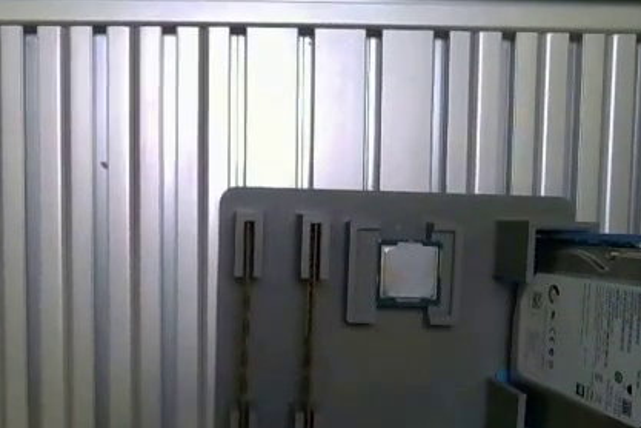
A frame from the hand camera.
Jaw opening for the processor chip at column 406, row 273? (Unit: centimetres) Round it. approx. 3 cm
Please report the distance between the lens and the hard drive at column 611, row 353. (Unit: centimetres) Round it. approx. 26 cm
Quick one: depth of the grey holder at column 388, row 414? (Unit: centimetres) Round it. approx. 35 cm
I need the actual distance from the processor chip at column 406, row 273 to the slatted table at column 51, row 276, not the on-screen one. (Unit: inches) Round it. approx. 8 in
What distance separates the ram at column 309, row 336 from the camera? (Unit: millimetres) approx. 347 mm
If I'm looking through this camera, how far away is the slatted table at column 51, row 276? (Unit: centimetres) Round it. approx. 35 cm
